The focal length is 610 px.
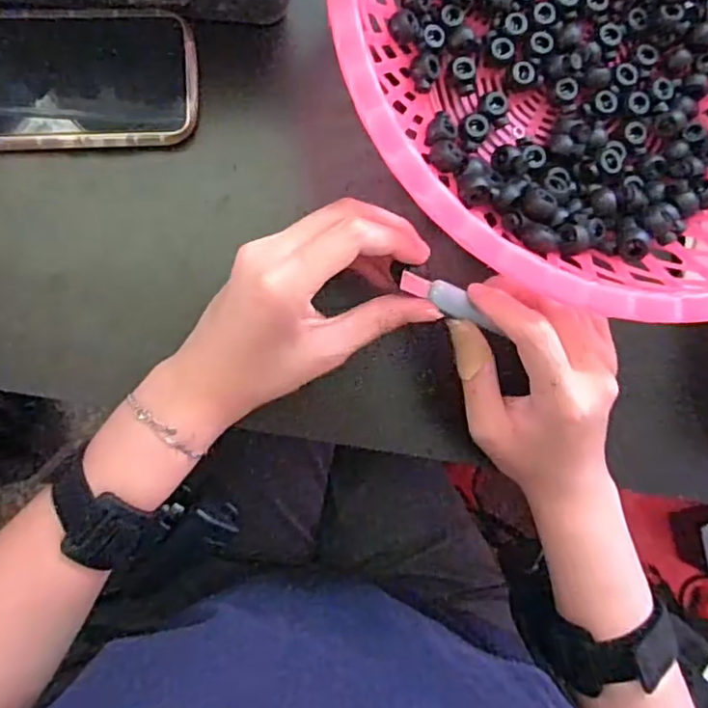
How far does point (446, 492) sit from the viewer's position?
1.669ft

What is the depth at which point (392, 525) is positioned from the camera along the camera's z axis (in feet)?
1.691

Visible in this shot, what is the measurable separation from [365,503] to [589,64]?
364 millimetres

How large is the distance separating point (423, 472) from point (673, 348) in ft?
0.690

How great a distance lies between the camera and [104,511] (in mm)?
304

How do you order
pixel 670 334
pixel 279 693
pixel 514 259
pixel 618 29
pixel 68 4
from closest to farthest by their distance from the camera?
pixel 279 693, pixel 514 259, pixel 68 4, pixel 618 29, pixel 670 334

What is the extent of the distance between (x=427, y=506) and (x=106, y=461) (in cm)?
28.1

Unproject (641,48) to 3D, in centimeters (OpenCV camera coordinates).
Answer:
(17.7, -19.0, 35.7)

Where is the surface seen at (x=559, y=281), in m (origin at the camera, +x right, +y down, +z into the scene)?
(0.088, -0.034, 0.261)

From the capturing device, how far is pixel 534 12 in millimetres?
342

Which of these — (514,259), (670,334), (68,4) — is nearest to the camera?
(514,259)

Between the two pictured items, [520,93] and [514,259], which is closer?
[514,259]

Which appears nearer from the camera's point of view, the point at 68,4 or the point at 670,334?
the point at 68,4

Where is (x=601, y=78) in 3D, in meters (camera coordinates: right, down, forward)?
(0.148, -0.167, 0.348)

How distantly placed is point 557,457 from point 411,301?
107 millimetres

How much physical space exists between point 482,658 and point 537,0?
1.168 ft

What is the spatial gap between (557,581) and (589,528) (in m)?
0.039

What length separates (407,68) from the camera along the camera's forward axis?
1.094ft

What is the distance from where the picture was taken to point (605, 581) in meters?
0.343

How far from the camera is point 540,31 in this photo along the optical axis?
0.342 m

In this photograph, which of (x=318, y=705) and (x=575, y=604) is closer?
(x=318, y=705)

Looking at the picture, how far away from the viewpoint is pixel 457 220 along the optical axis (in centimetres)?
25.5

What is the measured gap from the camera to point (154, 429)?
302mm
